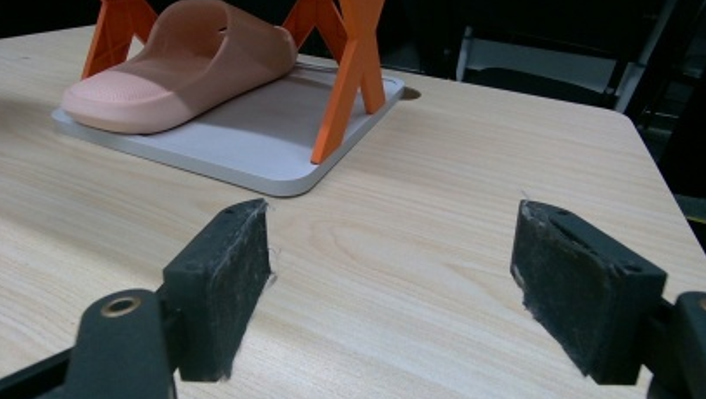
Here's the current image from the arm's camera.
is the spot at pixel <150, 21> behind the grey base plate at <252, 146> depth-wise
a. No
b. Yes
b.

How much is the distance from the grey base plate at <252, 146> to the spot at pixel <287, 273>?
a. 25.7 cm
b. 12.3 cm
b.

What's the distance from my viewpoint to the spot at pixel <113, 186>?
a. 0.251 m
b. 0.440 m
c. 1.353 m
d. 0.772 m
a.

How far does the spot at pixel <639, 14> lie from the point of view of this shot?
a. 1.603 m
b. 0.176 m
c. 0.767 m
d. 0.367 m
c.

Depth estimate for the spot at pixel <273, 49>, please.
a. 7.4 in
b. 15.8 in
b.

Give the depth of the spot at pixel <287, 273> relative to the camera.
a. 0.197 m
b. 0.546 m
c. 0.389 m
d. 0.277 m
a.

